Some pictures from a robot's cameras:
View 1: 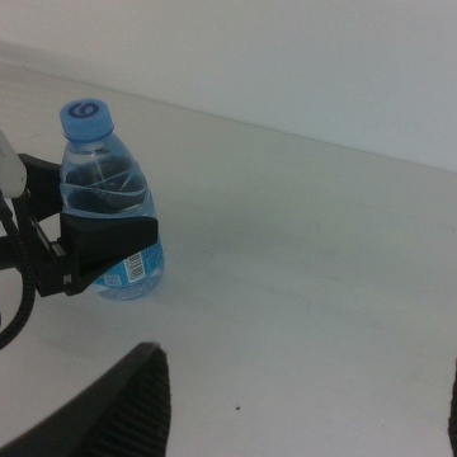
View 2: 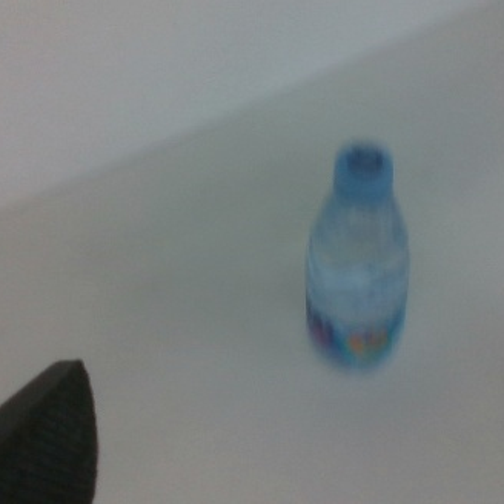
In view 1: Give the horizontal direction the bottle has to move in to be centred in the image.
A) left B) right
B
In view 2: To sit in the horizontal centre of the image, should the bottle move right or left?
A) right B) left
B
